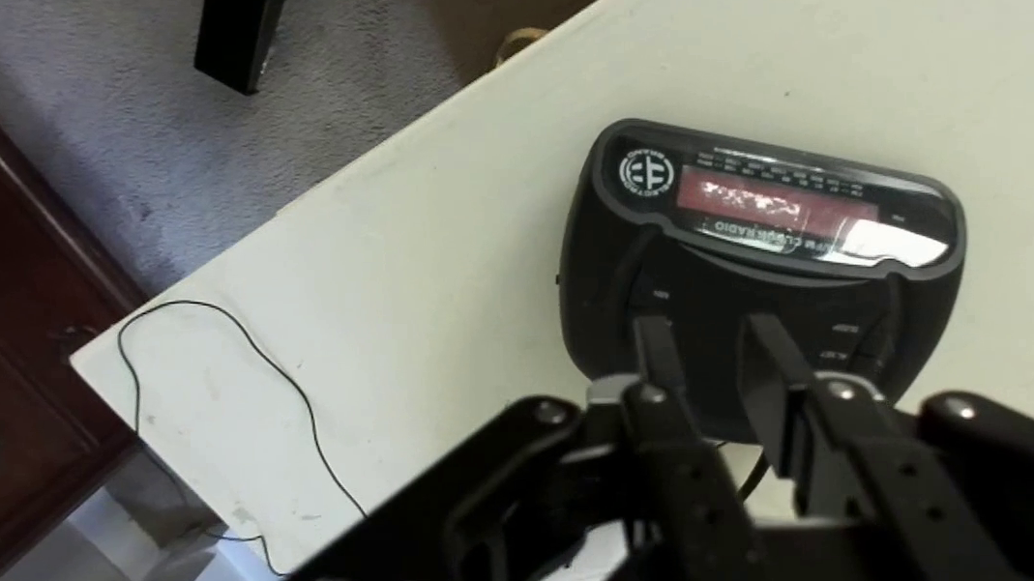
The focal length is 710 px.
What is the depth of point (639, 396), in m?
0.125
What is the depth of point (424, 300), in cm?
30.6
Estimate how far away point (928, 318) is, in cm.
24.1
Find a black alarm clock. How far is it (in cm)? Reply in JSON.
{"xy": [729, 227], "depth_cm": 23.8}
